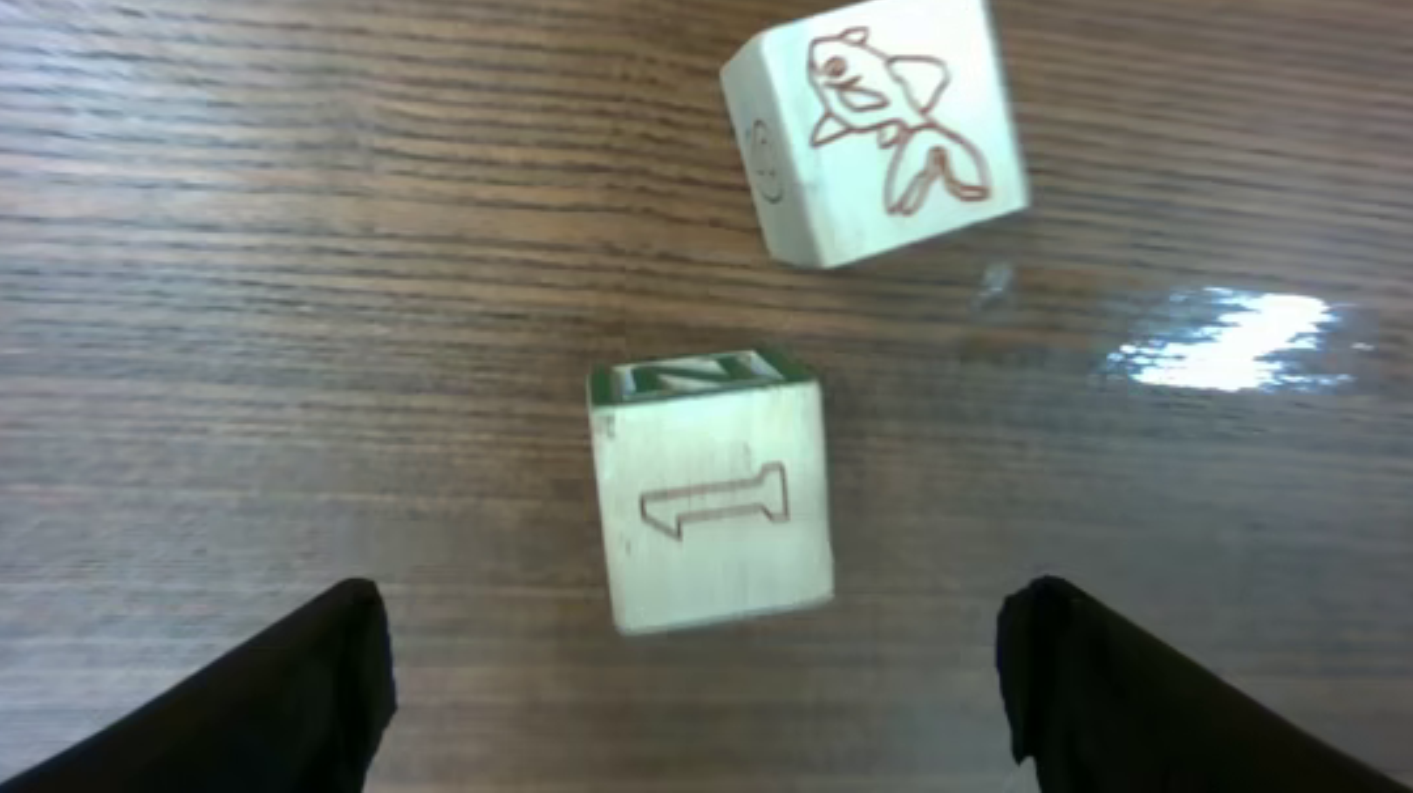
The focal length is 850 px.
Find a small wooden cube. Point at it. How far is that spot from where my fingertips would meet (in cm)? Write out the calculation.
Where the fingertips would meet: pixel (703, 625), depth: about 9.5 cm
Small wooden cube: pixel (705, 422), depth: about 10.7 cm
Ahead = object depth - fingertip depth = 10.7 - 9.5 = 1.2 cm
Right of the fingertips: about 0.0 cm
Down from the fingertips: about -2.1 cm
Total distance = sqrt(ahead^2 + right^2 + down^2) = sqrt(1.2^2 + 0.0^2 + (-2.1)^2) = 2.4 cm
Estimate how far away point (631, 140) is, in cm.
13.2
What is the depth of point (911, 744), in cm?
15.1
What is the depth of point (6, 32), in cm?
11.8
